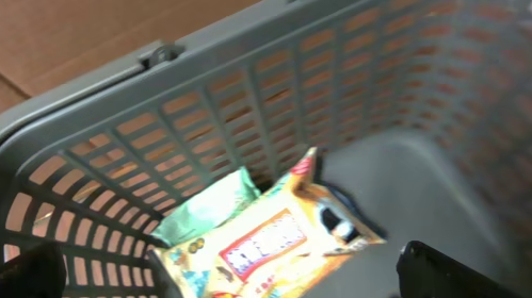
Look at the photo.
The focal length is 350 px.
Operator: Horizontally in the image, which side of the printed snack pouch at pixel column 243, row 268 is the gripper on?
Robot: Left.
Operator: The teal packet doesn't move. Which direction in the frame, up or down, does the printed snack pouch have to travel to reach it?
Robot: Up.
